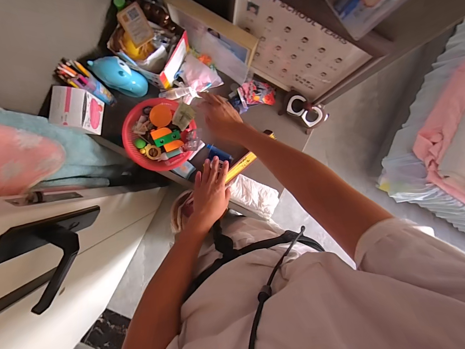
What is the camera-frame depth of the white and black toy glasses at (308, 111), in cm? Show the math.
Edge pixels: (288, 97), (322, 122)
Physical size parallel to the image plane ≈ 12.1 cm
Apparent size = √((322 - 288)² + (122 - 97)²) = 42 px
Focal length ≈ 220 px
Distance = focal length · physical size / apparent size = 220 · 12.1 / 42 = 63.4 cm
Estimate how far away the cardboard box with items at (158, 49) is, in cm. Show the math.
Edge pixels: (117, 13), (182, 64)
Physical size parallel to the image plane ≈ 20.0 cm
Apparent size = √((182 - 117)² + (64 - 13)²) = 83 px
Distance = focal length · physical size / apparent size = 220 · 20.0 / 83 = 53.0 cm
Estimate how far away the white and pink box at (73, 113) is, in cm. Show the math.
Edge pixels: (49, 106), (103, 115)
Physical size parallel to the image plane ≈ 11.9 cm
Apparent size = √((103 - 49)² + (115 - 106)²) = 55 px
Distance = focal length · physical size / apparent size = 220 · 11.9 / 55 = 47.6 cm
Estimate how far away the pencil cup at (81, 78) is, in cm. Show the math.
Edge pixels: (54, 69), (115, 100)
Physical size parallel to the image plane ≈ 16.0 cm
Apparent size = √((115 - 54)² + (100 - 69)²) = 68 px
Distance = focal length · physical size / apparent size = 220 · 16.0 / 68 = 51.8 cm
